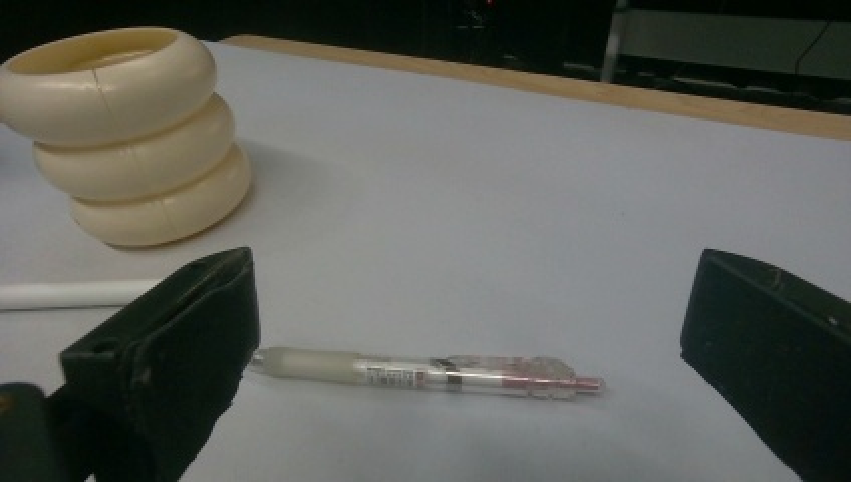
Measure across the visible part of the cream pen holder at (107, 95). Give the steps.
Real size ≈ 12.7 cm
Opposite edges: (88, 34), (160, 241)
Size in pixels = √((160 - 88)² + (241 - 34)²) = 219 px
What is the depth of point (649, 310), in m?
0.20
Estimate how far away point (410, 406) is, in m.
0.17
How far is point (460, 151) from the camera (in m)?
0.32
